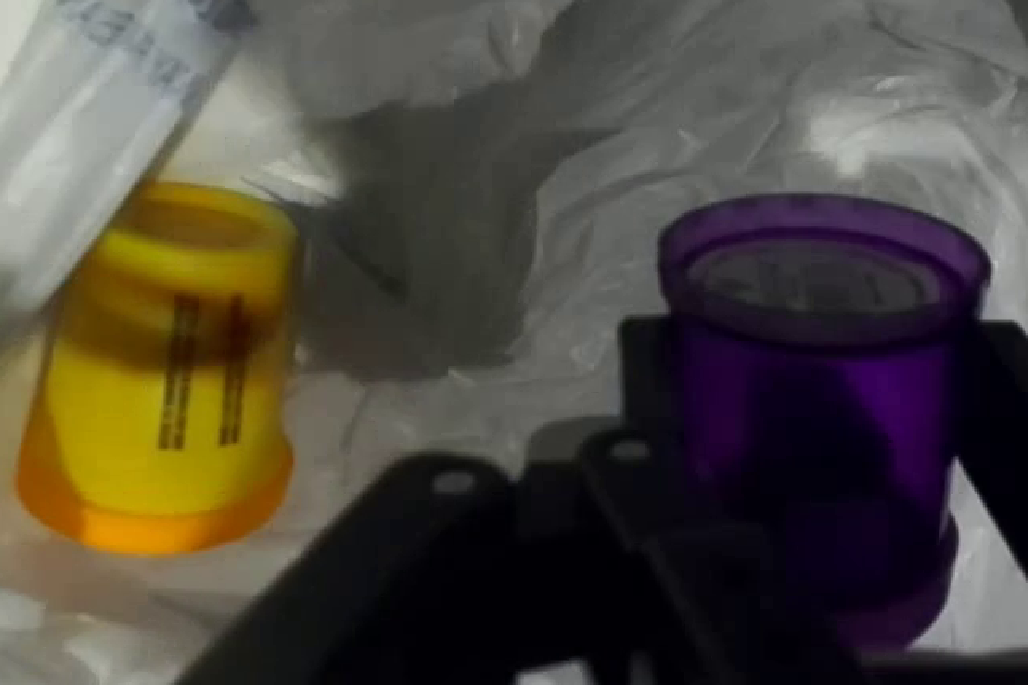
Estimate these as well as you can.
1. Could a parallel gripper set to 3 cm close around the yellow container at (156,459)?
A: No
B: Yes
A
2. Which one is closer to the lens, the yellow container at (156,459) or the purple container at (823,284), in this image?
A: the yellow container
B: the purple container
B
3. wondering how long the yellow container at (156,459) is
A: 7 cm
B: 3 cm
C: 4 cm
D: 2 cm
A
